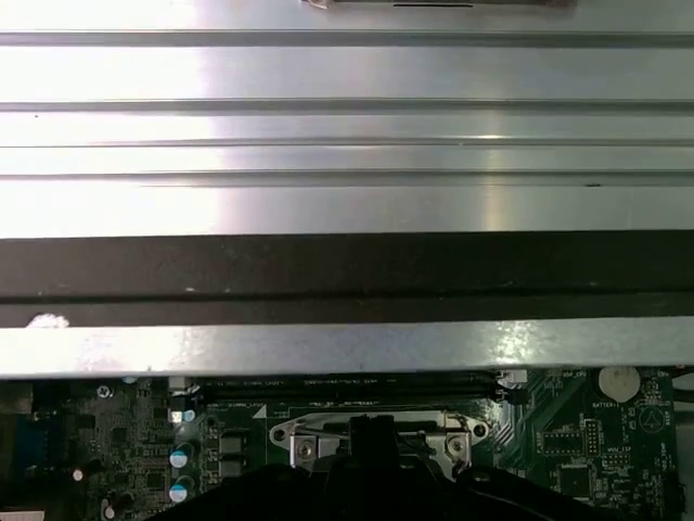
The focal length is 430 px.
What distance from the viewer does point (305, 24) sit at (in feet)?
0.781

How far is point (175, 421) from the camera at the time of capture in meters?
0.196

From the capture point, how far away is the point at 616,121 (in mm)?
240

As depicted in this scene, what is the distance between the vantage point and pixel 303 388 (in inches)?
7.92

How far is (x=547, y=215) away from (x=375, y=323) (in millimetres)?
217

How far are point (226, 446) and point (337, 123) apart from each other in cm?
17.3

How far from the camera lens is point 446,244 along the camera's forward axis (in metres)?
0.056

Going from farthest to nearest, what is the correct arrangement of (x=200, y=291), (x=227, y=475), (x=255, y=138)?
1. (x=255, y=138)
2. (x=227, y=475)
3. (x=200, y=291)

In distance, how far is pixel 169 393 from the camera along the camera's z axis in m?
0.200

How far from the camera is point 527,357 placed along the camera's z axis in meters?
0.057

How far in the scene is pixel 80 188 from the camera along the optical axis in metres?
0.232

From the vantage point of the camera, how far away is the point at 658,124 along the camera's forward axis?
0.240 metres

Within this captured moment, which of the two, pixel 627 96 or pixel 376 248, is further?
pixel 627 96

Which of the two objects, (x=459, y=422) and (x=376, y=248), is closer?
(x=376, y=248)

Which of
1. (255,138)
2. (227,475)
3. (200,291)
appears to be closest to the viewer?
(200,291)

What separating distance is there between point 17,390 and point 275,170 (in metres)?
0.154

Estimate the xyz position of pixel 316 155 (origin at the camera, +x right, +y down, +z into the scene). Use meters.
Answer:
(-0.016, -0.060, 0.237)

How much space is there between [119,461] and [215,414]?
4.9cm

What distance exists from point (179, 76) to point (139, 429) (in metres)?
0.184

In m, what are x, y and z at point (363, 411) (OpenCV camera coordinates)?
(0.009, 0.069, 0.201)

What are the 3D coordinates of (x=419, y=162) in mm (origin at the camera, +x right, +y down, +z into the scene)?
(41, -57, 238)

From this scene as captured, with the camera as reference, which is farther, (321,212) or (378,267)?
(321,212)

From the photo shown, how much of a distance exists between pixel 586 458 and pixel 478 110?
0.187 meters
